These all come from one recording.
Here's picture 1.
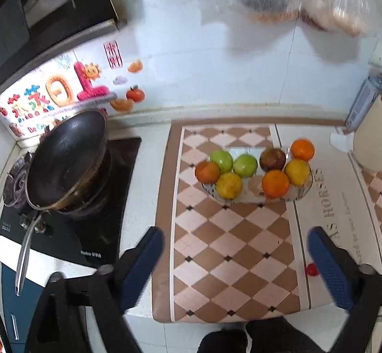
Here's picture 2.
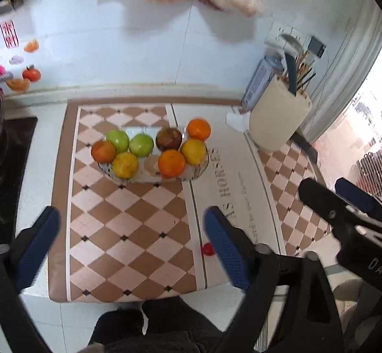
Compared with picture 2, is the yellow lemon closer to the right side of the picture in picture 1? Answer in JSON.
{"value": "yes"}
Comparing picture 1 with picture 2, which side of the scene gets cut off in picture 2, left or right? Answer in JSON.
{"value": "left"}
